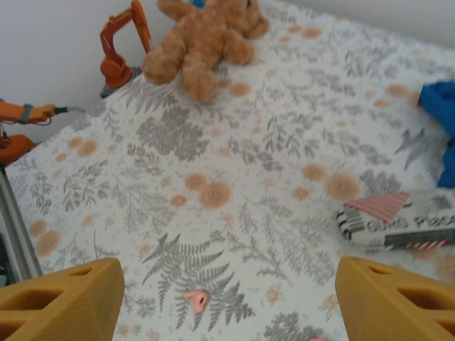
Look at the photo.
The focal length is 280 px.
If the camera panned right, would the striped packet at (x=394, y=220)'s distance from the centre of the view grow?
no
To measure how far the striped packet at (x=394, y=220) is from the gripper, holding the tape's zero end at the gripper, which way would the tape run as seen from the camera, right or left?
right
